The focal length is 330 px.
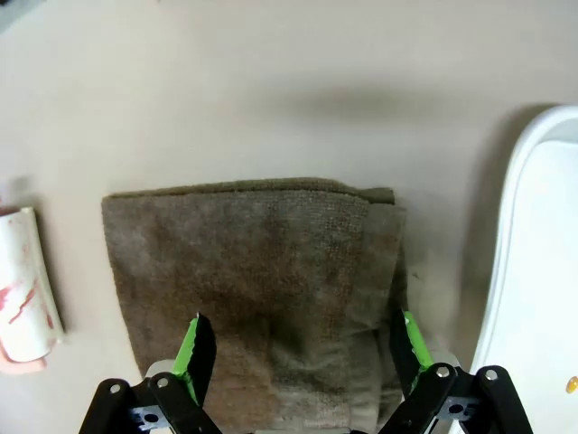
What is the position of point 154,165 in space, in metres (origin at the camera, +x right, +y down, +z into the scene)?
(-0.074, -0.033, 0.169)

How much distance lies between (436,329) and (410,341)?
2.35 inches

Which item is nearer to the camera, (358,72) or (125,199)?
(358,72)

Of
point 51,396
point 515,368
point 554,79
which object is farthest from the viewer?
point 51,396

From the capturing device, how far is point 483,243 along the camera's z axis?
0.482 feet

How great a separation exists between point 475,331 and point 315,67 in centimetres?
16.3

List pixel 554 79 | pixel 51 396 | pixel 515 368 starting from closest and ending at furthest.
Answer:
pixel 554 79 < pixel 515 368 < pixel 51 396

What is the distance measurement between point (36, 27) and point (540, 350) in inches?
16.41

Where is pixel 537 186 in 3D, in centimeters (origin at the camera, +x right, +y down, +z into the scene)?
(12.7, -2.0, 13.3)

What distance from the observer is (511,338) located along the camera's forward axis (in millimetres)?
152

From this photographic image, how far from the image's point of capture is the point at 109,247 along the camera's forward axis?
6.99 inches

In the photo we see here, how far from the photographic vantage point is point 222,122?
157mm

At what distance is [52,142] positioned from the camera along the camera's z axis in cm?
17.9

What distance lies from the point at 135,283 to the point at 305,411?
125 millimetres

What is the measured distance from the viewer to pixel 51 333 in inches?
7.42

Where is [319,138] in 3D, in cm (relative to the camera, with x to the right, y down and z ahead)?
(1.4, -4.1, 15.1)

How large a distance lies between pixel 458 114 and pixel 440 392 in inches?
4.76

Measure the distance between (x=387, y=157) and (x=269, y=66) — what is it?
0.235ft

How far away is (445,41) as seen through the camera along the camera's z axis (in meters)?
0.129

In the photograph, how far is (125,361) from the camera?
0.209m

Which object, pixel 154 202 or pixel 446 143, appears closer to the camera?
pixel 446 143

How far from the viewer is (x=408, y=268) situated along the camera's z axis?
15.7 cm
